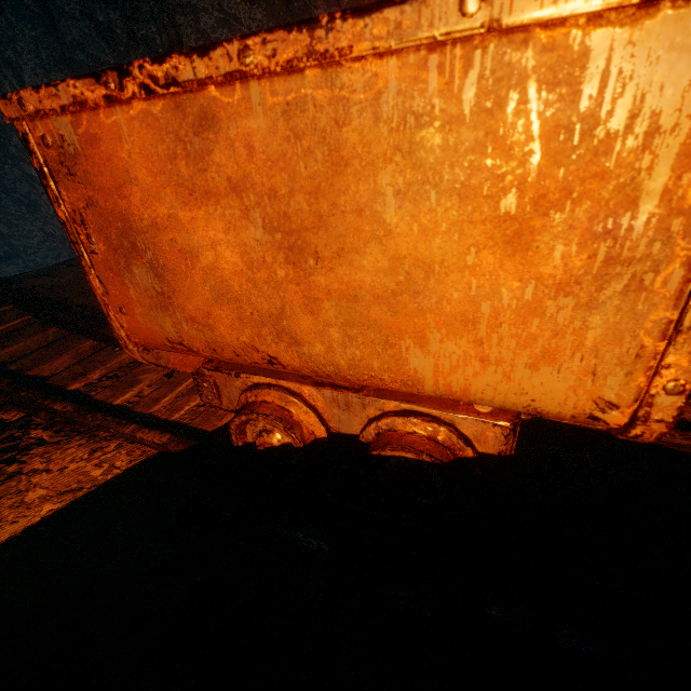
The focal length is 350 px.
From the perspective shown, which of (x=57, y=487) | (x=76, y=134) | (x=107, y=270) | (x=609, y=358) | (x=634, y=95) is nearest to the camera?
(x=634, y=95)

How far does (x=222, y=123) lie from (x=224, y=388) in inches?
42.7

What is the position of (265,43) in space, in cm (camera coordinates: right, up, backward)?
(-13, 48, -56)

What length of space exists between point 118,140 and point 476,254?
2.65 ft

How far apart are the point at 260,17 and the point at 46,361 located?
348 cm

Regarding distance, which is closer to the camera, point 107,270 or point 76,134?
point 76,134

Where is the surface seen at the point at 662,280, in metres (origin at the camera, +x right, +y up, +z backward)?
(0.48, 0.10, -0.53)

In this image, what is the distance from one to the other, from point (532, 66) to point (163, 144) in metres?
0.69

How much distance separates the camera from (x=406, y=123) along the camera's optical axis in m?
0.55

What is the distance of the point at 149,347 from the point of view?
1.17m

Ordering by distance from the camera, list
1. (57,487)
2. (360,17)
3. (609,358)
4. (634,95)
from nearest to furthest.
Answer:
(634,95) → (360,17) → (609,358) → (57,487)

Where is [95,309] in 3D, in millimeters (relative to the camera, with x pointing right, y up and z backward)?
(-2440, 353, -3373)

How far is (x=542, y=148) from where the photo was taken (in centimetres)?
50

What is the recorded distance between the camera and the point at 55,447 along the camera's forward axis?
1772 millimetres

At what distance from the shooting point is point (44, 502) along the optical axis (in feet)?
4.78

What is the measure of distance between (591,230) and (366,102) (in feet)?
1.33

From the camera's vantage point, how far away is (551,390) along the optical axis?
0.68 m

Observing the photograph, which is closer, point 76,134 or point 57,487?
point 76,134

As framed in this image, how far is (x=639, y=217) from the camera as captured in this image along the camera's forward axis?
499 mm

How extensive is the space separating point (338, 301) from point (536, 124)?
1.48ft

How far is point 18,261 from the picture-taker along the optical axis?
707 centimetres

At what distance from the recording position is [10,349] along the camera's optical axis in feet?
8.52
